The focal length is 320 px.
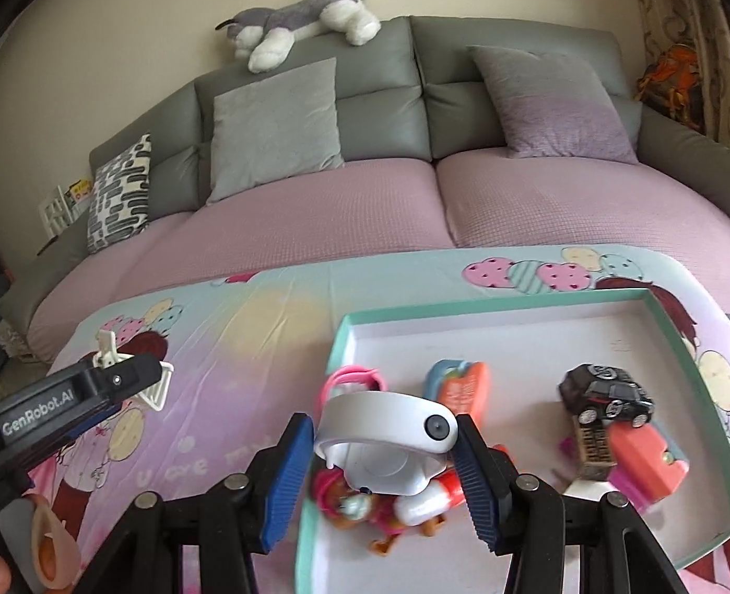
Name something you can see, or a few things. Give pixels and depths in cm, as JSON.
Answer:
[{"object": "cartoon-print cloth", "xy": [246, 333], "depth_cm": 32.9}, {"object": "grey sofa", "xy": [477, 72], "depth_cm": 74.7}, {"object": "white-and-grey gadget", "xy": [387, 437], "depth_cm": 9.5}, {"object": "teal-rimmed tray", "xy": [529, 301], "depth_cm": 24.5}]

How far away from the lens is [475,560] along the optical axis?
128 millimetres

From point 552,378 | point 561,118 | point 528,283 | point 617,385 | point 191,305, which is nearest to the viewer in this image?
point 617,385

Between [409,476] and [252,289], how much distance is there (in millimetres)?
338

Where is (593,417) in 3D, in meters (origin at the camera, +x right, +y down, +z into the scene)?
(0.132, 0.065, 0.141)

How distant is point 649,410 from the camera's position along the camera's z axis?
5.11 inches

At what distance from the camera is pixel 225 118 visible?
794 mm

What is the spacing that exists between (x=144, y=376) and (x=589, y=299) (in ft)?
1.08

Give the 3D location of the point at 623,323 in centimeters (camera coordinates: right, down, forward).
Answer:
(23.5, 1.6, 22.3)

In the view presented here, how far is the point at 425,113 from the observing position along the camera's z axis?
0.84 meters

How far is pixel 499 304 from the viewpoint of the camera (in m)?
0.25

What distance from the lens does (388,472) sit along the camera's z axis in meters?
0.12

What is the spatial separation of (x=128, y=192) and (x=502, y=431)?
125.8 cm

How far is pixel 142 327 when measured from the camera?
1.297ft

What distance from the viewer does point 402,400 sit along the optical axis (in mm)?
105

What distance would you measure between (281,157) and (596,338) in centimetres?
79.5

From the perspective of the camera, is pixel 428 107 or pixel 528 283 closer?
pixel 528 283

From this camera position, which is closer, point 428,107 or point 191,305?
point 191,305
